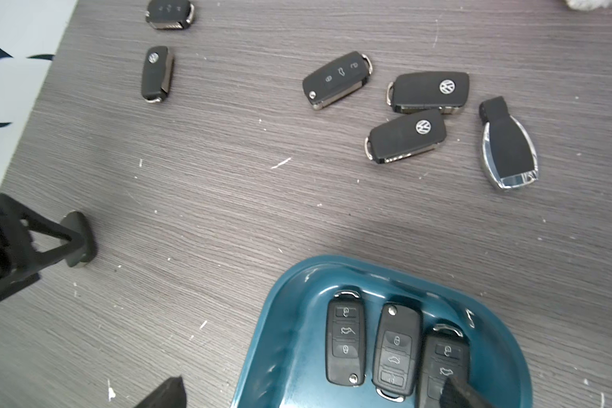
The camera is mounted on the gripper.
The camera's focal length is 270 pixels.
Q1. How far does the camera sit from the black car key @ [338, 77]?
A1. About 26.0 centimeters from the camera.

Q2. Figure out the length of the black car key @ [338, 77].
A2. I make the black car key @ [338, 77] about 6.9 centimeters.

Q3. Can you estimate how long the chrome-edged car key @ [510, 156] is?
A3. Roughly 7.4 centimeters.

